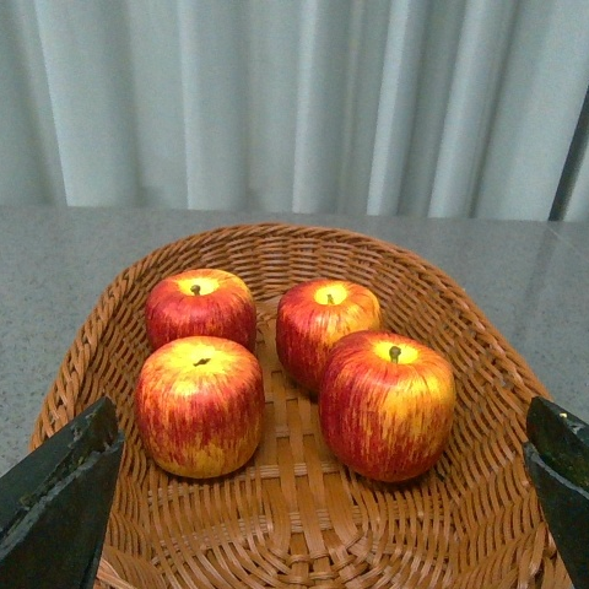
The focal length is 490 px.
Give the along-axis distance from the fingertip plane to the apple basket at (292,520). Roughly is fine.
7 centimeters.
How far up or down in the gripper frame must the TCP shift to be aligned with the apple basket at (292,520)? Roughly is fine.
14 centimeters down.
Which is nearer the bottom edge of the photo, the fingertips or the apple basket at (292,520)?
The apple basket at (292,520).
